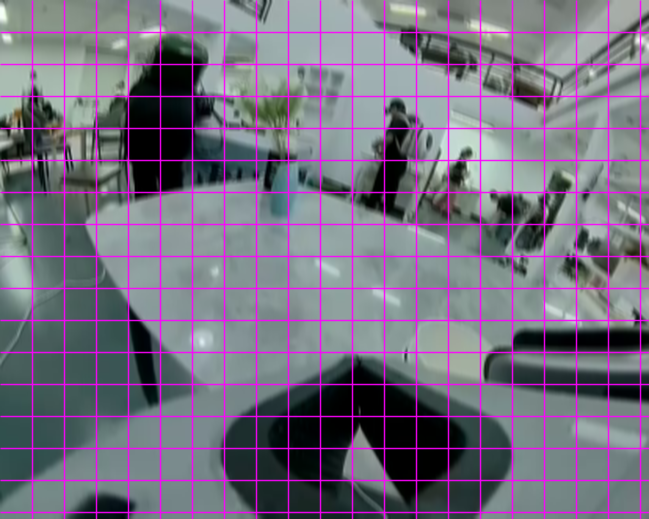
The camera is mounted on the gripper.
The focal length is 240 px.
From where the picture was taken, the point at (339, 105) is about 3.32 meters away.
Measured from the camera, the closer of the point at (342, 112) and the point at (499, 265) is the point at (499, 265).
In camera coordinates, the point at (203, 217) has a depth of 0.44 meters.
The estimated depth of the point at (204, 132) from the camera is 1.41 meters.
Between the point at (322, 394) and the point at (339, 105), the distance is 4.09 meters.
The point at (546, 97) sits 2.86 meters from the camera.
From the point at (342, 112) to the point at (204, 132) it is 2.70 meters.
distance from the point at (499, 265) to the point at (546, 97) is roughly 5.49 meters
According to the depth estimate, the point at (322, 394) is 0.07 meters from the camera.
